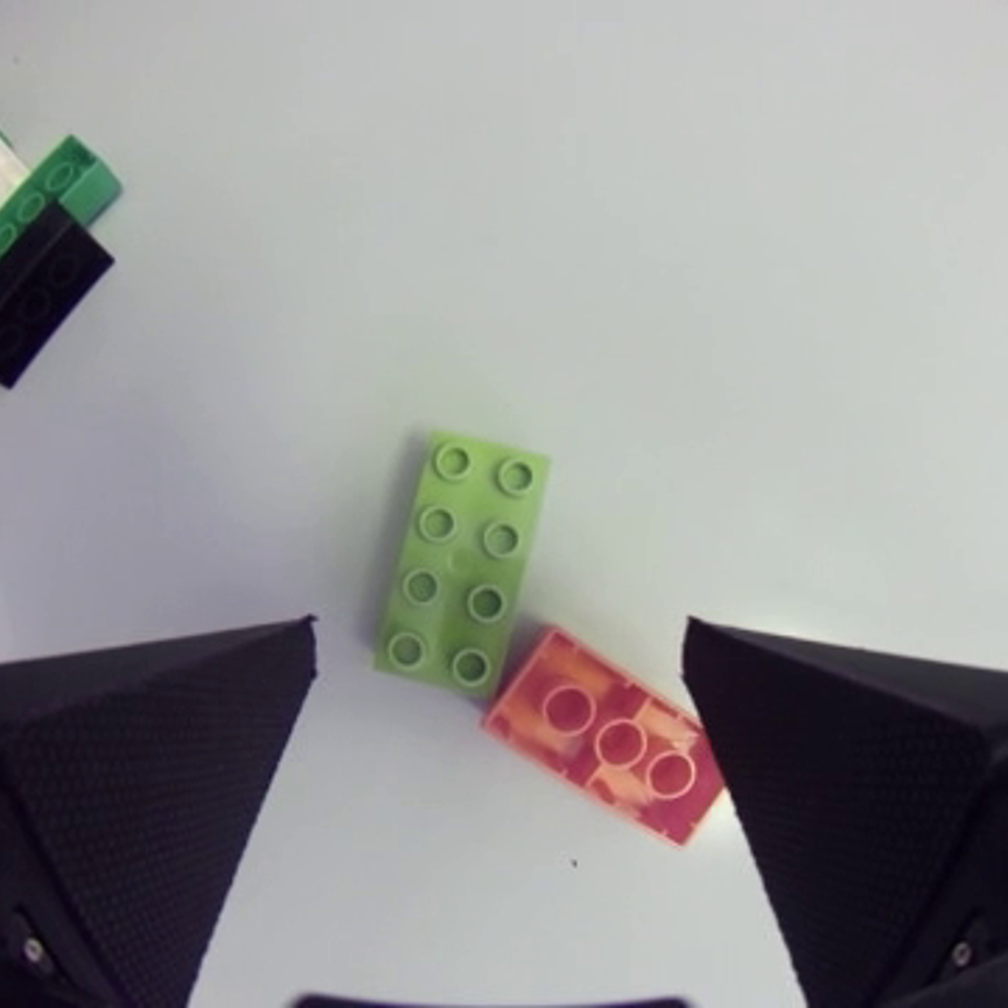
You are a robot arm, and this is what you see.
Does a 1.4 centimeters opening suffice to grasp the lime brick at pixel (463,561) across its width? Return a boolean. False
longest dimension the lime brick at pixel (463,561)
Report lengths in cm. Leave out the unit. 6.2
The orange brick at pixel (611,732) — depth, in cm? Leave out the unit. 14.7
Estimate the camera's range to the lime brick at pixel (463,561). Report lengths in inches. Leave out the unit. 6.1
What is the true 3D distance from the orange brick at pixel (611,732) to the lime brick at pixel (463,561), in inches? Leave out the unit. 2.2
